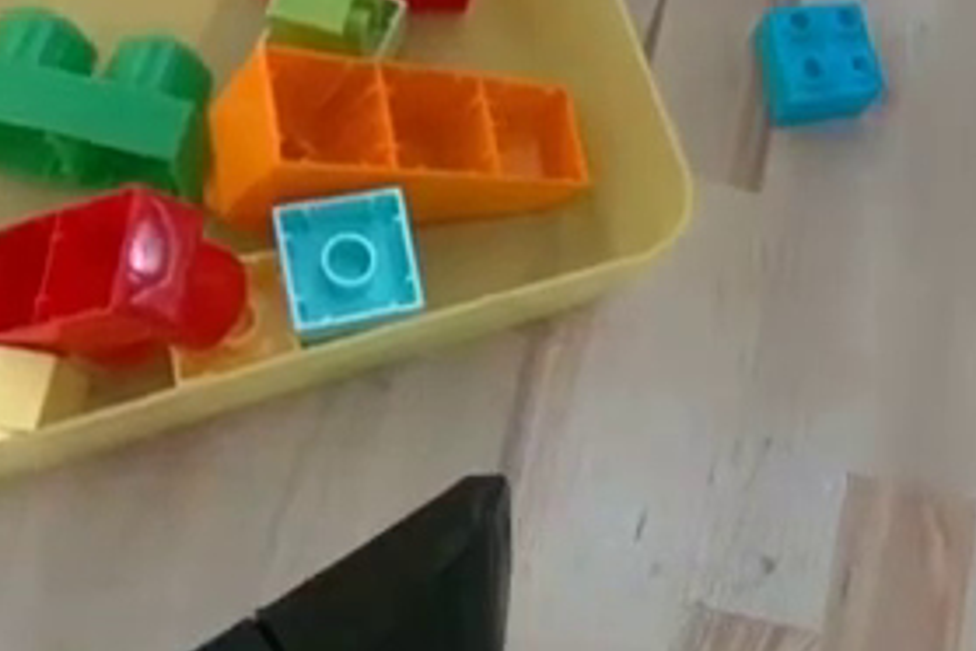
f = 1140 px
The 3D distance between the green block @ (x=47, y=120) and the small blue block @ (x=344, y=236) comes to eight centimetres.
The small blue block @ (x=344, y=236) appears at a camera distance of twenty-eight centimetres.
The small blue block @ (x=344, y=236) is roughly three centimetres across.
